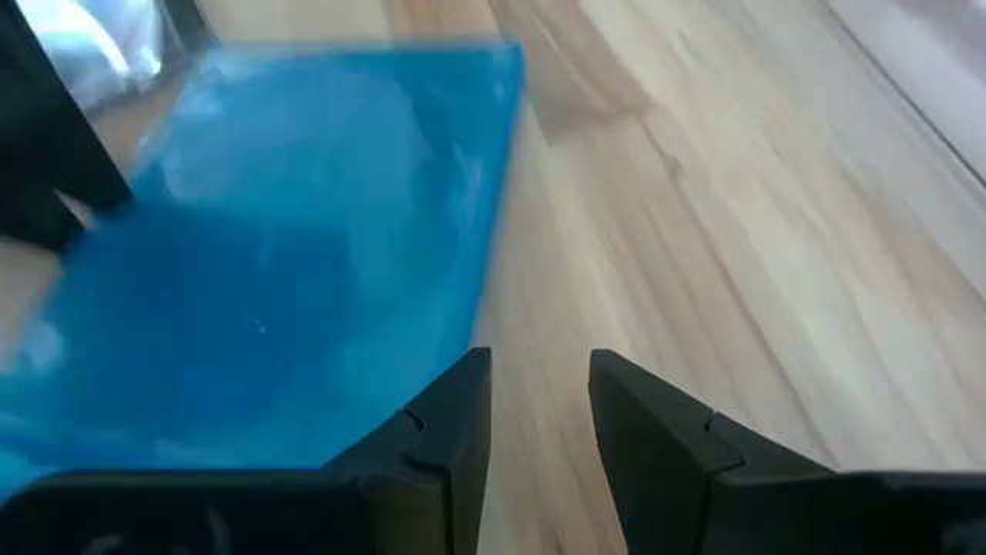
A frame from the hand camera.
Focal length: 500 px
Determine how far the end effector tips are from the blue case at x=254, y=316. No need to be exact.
0.09 m, roughly.
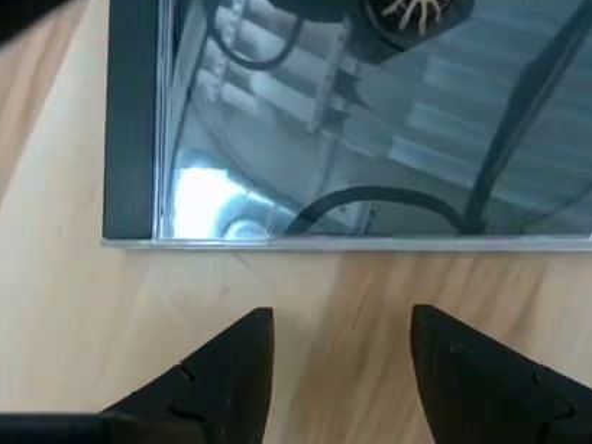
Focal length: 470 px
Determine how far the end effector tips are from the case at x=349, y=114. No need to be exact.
0.06 m, roughly.
